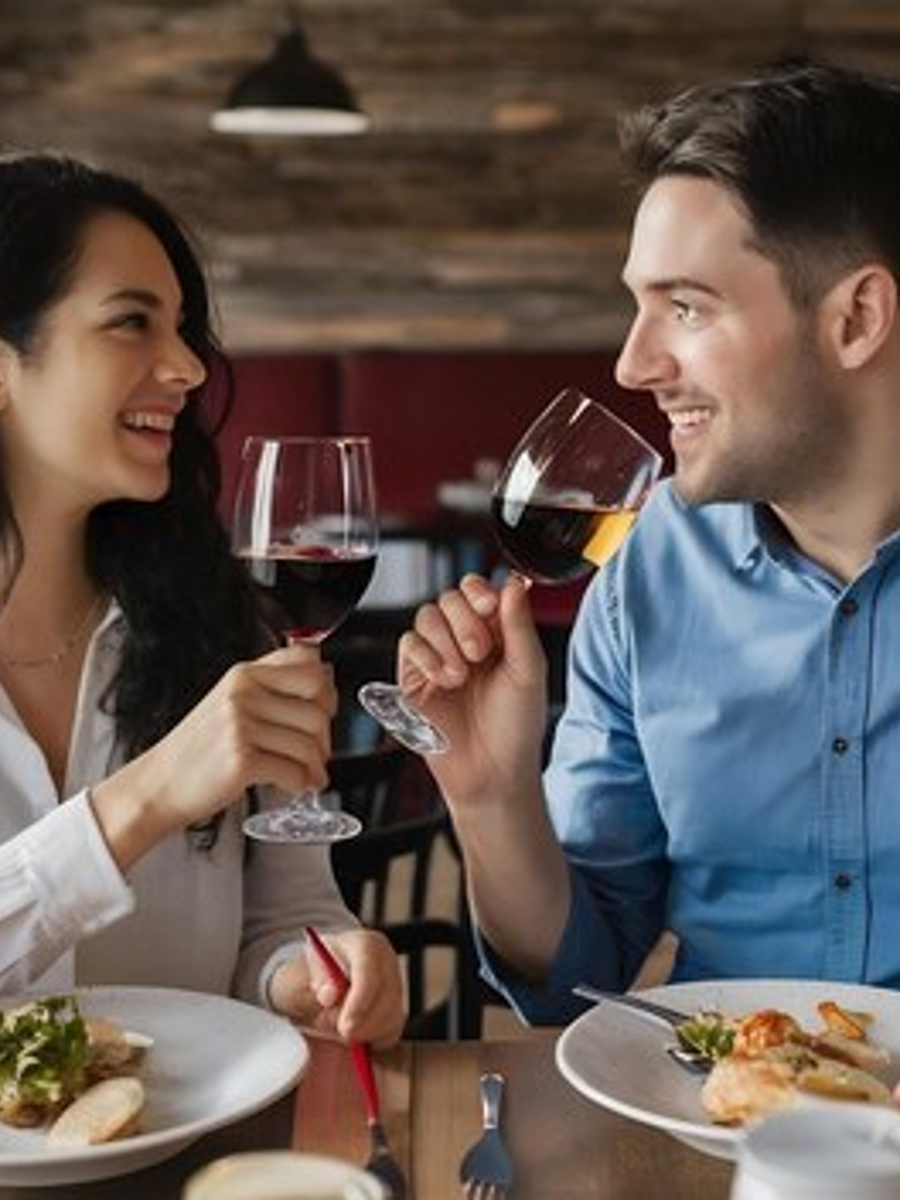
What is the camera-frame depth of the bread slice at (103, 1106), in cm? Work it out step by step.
Edges: (48, 1133), (145, 1096)
Physical span across the view ≈ 5.9 cm
Apparent span = √((145 - 48)² + (1133 - 1096)²) = 104 px
Focal length ≈ 2070 px
Distance = focal length · physical span / apparent span = 2070 · 5.9 / 104 = 117.4 cm
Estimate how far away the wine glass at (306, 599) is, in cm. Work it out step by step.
Edges: (303, 436), (303, 844)
Physical span across the view ≈ 28.7 cm
Apparent span = 844 - 436 = 408 px
Distance = focal length · physical span / apparent span = 2070 · 28.7 / 408 = 145.6 cm
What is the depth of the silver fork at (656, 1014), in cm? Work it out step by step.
Edges: (580, 985), (708, 1071)
Physical span across the view ≈ 9.9 cm
Apparent span = √((708 - 580)² + (1071 - 985)²) = 154 px
Distance = focal length · physical span / apparent span = 2070 · 9.9 / 154 = 133.1 cm
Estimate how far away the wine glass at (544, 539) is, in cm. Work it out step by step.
Edges: (618, 417), (409, 750)
Physical span across the view ≈ 28.9 cm
Apparent span = √((618 - 409)² + (750 - 417)²) = 393 px
Distance = focal length · physical span / apparent span = 2070 · 28.9 / 393 = 152.2 cm
